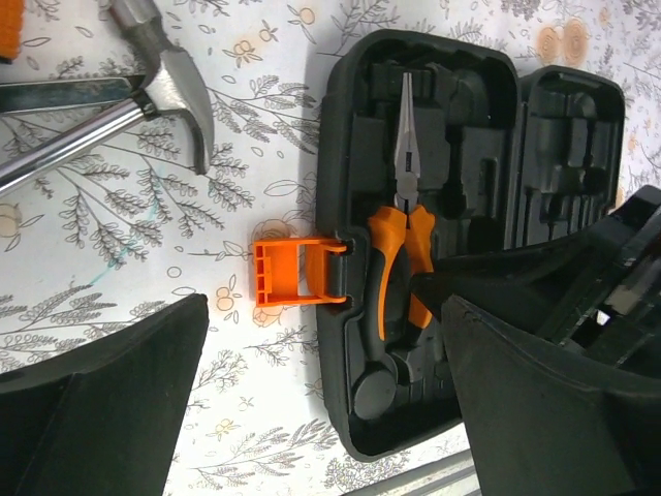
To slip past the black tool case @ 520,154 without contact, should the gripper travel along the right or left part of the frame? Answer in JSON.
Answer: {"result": "left"}
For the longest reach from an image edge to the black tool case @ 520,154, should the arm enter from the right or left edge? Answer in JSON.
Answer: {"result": "left"}
